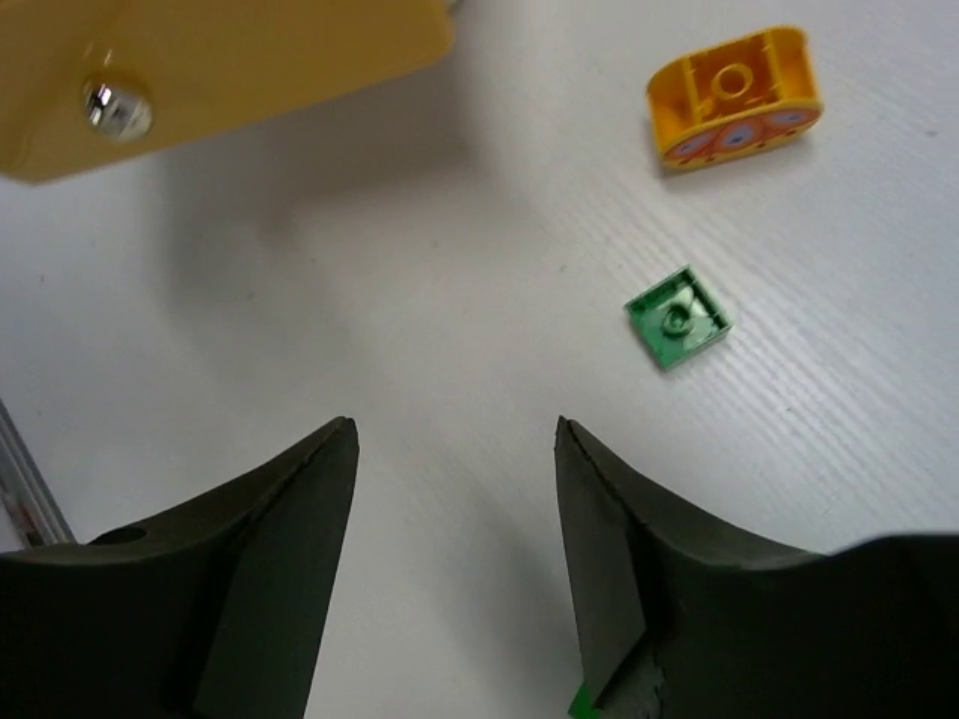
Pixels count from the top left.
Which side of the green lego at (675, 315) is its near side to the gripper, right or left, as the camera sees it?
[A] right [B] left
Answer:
[B] left
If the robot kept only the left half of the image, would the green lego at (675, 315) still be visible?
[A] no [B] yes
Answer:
[A] no
